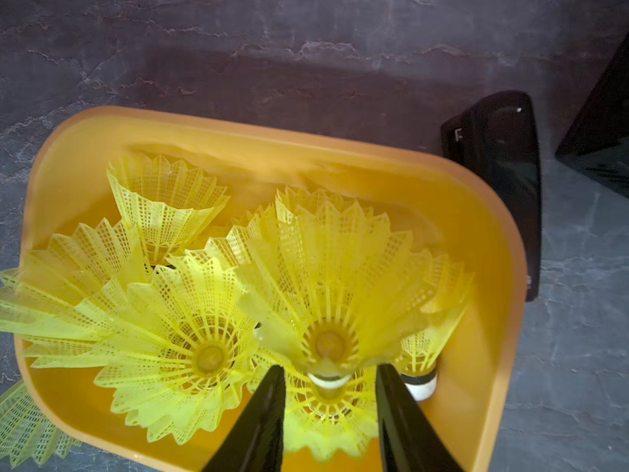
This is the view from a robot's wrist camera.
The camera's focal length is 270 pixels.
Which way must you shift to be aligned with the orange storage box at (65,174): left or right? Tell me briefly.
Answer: From what I can see, left.
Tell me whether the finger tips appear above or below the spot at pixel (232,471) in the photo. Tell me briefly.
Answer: The finger tips appear above the spot at pixel (232,471) in the photo.
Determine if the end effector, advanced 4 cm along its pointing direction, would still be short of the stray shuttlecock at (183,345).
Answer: no
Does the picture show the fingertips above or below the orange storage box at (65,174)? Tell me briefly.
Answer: In the picture, the fingertips are below the orange storage box at (65,174).
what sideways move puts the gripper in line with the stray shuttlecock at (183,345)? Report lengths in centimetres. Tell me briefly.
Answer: 7.2 cm to the left, roughly.
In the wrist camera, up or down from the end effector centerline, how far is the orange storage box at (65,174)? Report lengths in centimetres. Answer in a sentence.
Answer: Offset is 5.0 cm up.
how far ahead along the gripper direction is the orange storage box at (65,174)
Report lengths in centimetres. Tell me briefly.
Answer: Looks like 7.6 cm.
